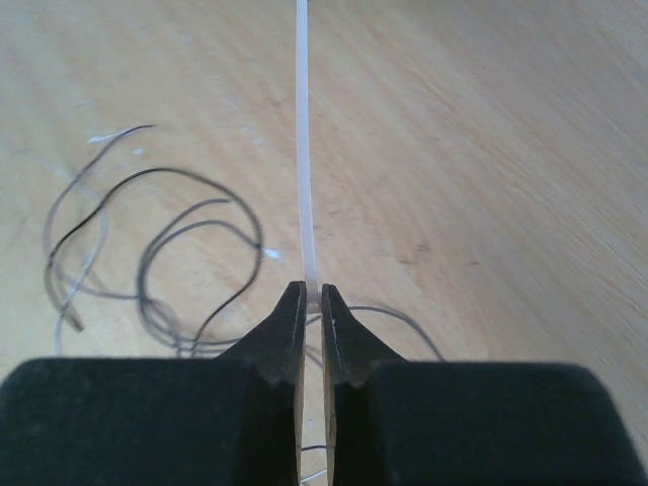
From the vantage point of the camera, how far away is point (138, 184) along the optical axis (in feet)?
1.18

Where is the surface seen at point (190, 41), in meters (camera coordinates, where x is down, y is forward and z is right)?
(-0.201, 0.389, -0.133)

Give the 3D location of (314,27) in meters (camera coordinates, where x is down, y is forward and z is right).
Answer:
(-0.214, 0.389, -0.012)

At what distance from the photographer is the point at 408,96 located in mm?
373

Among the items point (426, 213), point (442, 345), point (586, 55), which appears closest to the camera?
point (442, 345)

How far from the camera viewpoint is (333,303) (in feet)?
0.39

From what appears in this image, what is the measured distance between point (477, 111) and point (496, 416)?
38.6 cm

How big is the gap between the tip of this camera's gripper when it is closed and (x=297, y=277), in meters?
0.20

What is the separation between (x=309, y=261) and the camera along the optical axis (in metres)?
0.34

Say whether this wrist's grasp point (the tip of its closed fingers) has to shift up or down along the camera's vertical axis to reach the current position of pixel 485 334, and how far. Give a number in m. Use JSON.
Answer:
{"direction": "down", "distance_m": 0.056}

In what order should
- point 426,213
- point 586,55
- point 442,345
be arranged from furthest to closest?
point 586,55, point 426,213, point 442,345

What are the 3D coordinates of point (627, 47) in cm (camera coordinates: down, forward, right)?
(-19.0, 37.7, 28.9)

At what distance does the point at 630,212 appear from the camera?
0.35 meters

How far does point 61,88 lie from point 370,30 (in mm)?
305

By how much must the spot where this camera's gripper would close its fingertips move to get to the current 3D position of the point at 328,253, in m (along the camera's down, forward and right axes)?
(-0.011, 0.197, 0.008)

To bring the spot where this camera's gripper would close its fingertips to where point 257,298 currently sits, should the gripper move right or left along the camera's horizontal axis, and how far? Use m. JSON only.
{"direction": "left", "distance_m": 0.053}

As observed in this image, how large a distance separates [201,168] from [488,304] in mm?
279

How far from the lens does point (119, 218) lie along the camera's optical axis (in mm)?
355

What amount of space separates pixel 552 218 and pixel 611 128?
0.349 feet

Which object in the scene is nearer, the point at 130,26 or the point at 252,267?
the point at 252,267

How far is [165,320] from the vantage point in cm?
33.7

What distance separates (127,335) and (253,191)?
164 millimetres

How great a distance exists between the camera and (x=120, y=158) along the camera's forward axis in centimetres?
36.6

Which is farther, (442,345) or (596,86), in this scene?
(596,86)

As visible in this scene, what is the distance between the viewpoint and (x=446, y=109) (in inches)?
14.55

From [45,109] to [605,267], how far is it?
20.96 inches
